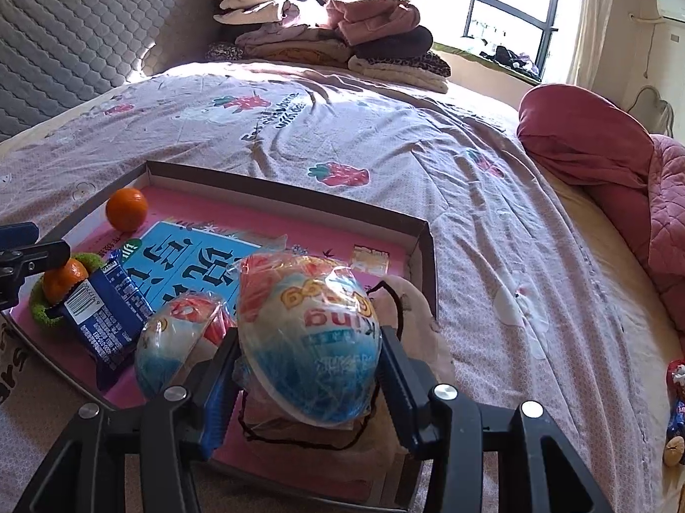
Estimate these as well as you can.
Where should a text box go to avoid covering the blue packet near (106, 307), left or right?
right
A mislabeled point sits on the large plastic-wrapped toy egg near (308, 325) although it was supposed to mark the blue packet near (106, 307). Is the mistake an offset to the right or left?
right
